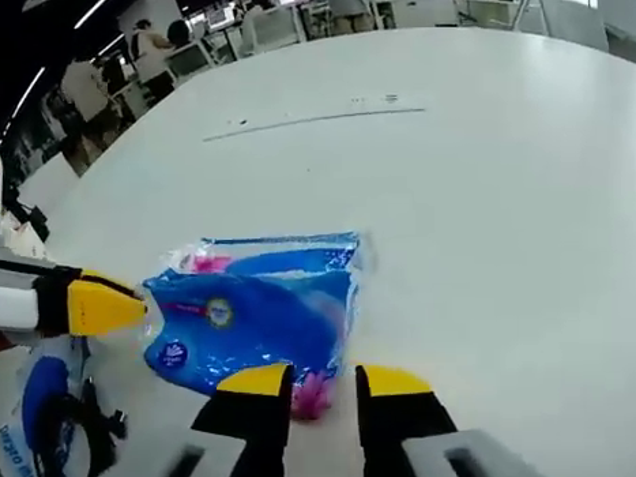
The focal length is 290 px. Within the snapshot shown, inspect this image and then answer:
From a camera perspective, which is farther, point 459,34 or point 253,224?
point 459,34

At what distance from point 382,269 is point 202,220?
0.166 m

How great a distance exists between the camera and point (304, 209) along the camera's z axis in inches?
8.61

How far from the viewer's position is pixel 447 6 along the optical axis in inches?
92.52

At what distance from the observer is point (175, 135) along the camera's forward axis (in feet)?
1.445

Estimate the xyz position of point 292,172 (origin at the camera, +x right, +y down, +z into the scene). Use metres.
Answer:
(-0.024, -0.060, 0.257)

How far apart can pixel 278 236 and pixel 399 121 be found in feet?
0.586

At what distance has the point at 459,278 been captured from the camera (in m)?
0.148

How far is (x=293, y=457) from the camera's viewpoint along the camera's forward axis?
0.353 ft

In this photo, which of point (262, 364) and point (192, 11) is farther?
point (192, 11)

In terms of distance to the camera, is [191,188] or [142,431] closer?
[142,431]

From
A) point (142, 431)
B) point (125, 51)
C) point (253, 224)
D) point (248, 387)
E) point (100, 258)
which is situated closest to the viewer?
point (248, 387)

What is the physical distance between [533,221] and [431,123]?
0.498ft

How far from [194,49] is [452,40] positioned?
8.093 feet

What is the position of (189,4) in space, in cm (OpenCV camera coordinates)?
(-153.5, -277.5, 232.6)

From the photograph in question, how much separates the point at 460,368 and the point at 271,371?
0.089m

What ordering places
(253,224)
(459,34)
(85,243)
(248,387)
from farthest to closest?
(459,34), (85,243), (253,224), (248,387)

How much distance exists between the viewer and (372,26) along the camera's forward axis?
2.080 meters

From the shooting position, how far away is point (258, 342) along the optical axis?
0.486ft

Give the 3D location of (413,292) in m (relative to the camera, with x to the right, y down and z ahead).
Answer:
(0.053, 0.030, 0.151)

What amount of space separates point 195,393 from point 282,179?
0.188 meters

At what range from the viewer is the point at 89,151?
3.057 m

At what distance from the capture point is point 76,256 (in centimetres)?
27.8
